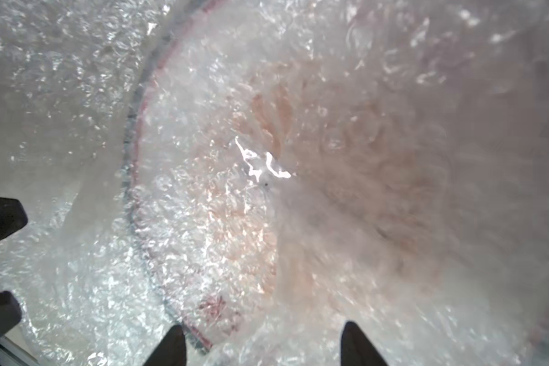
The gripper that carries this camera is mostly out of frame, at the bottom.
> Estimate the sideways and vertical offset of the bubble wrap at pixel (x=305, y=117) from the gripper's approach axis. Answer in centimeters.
right by 2.0 cm, up by 5.0 cm
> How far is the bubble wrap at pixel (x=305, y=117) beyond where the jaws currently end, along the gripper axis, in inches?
around 2.5 in
